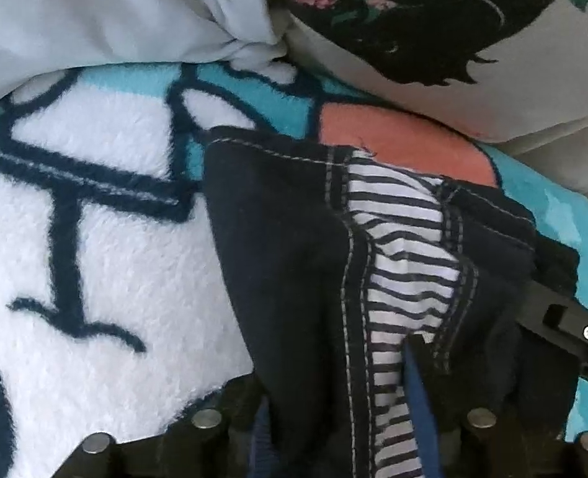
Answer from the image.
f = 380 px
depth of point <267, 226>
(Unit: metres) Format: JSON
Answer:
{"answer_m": 0.110}
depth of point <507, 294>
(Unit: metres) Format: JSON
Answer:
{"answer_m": 0.120}
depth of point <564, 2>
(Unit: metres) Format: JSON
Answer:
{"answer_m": 0.070}
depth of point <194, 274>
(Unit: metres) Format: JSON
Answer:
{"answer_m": 0.145}
